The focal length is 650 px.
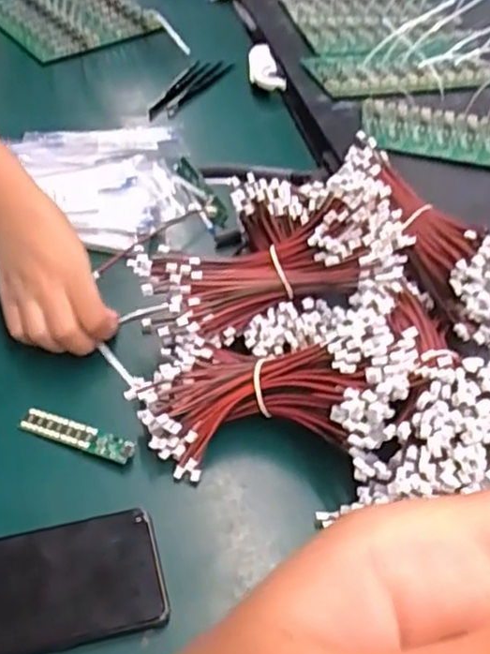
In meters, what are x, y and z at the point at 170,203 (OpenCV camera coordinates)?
(-0.067, -0.103, 0.583)

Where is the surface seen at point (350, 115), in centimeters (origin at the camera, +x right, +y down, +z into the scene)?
(9.5, -19.1, 65.2)

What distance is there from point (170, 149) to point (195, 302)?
25.7cm

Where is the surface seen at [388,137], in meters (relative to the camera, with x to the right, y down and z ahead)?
(0.123, -0.162, 0.618)

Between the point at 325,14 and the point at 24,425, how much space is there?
23.51 inches

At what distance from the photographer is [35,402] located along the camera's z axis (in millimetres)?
435

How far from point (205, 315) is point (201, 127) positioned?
0.31 m

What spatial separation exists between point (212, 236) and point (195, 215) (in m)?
0.03

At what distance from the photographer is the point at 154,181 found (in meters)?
0.58

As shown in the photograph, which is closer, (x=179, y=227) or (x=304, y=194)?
(x=304, y=194)

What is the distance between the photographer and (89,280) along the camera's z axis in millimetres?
450

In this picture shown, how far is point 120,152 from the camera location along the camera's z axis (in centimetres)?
61.4

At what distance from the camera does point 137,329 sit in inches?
19.36

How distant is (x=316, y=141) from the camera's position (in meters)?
0.64

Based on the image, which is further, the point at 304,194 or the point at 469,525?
the point at 304,194

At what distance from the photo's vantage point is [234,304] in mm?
442

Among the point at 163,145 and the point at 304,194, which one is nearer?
the point at 304,194

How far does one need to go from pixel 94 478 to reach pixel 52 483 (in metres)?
0.03

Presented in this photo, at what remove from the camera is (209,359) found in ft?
1.40

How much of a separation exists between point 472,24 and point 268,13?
0.772 ft

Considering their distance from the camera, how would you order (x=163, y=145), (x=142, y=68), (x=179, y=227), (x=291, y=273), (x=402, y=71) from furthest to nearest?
(x=142, y=68) → (x=402, y=71) → (x=163, y=145) → (x=179, y=227) → (x=291, y=273)

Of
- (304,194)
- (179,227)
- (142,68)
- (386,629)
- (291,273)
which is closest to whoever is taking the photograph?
(386,629)

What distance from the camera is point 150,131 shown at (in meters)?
0.68
